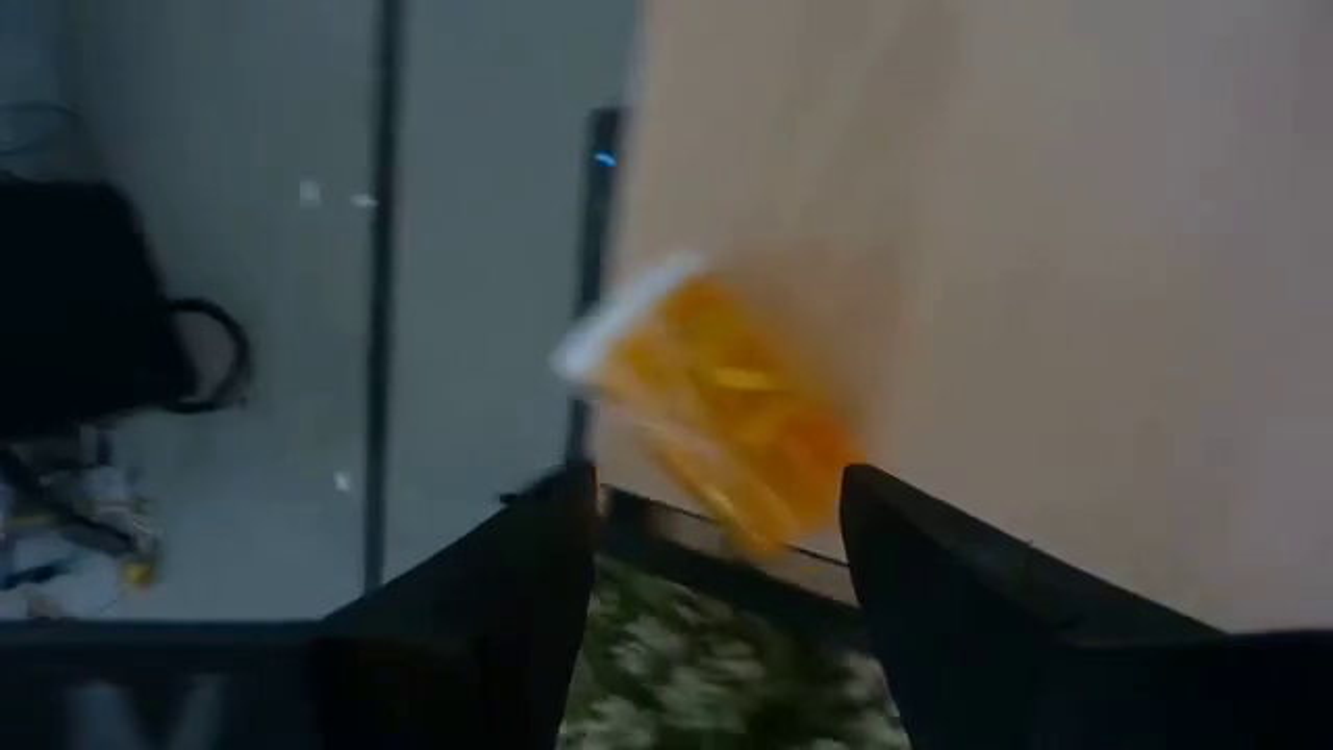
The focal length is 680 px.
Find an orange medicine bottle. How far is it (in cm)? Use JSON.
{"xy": [709, 426], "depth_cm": 15.9}
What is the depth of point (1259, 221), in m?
0.132
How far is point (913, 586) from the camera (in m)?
0.083
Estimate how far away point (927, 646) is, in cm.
8.0
